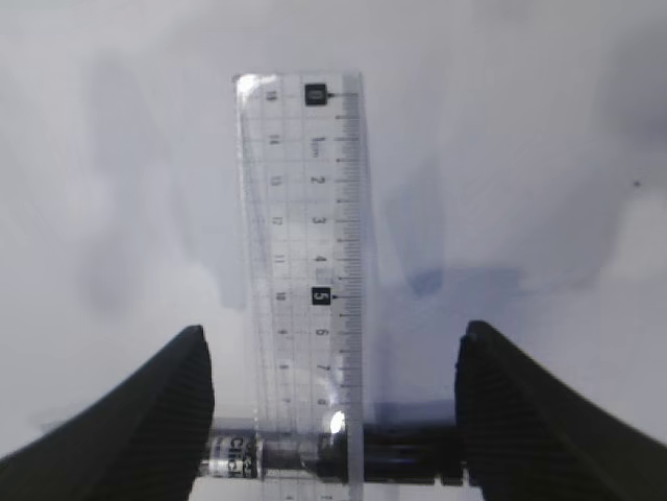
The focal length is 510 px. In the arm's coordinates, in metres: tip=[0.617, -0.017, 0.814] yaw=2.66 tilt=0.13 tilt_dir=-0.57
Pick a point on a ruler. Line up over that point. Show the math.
Ruler: pixel (305, 261)
Where the gripper would land: (336, 305)
Error right in the picture: about -0.008 m
Error up in the picture: about 0.011 m
Picture right, in the arm's axes = (cos(yaw), sin(yaw)) = (cos(2.66), sin(2.66)) = (-0.886, 0.463)
Picture up, in the arm's axes = (-sin(yaw), cos(yaw)) = (-0.463, -0.886)
Move = error right * picture right + error up * picture up = -0.008 * (-0.886, 0.463) + 0.011 * (-0.463, -0.886) = (0.002, -0.013) m
Goal = tip + move = (0.617, -0.017) + (0.002, -0.013) = (0.619, -0.030) m
Distance to move = sqrt(0.002^2 + (-0.013)^2) = 0.013 m
Already lined up (within 0.02 m)? 0.013 < 0.02, so yes
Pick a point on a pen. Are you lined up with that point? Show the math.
Pen: pixel (335, 459)
Where the gripper would land: (336, 305)
Error right in the picture: about 0.000 m
Error up in the picture: about -0.046 m
Picture right, in the arm's axes = (cos(yaw), sin(yaw)) = (cos(2.66), sin(2.66)) = (-0.886, 0.463)
Picture up, in the arm's axes = (-sin(yaw), cos(yaw)) = (-0.463, -0.886)
Move = error right * picture right + error up * picture up = 0.000 * (-0.886, 0.463) + (-0.046) * (-0.463, -0.886) = (0.021, 0.041) m
Goal = tip + move = (0.617, -0.017) + (0.021, 0.041) = (0.638, 0.024) m
Distance to move = sqrt(0.021^2 + 0.041^2) = 0.046 m
Lined up (within 0.02 m)? 0.046 >= 0.02, so no
